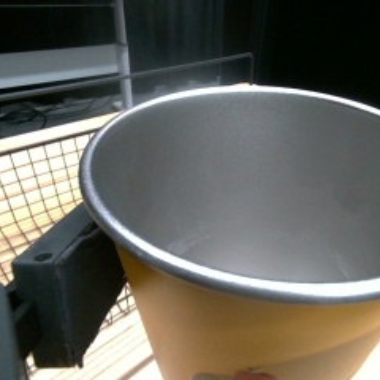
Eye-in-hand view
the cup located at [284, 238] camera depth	0.128 m
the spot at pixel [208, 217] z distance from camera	0.121 m
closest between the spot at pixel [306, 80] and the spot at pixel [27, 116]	the spot at pixel [306, 80]
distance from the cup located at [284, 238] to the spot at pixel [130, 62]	2.311 m
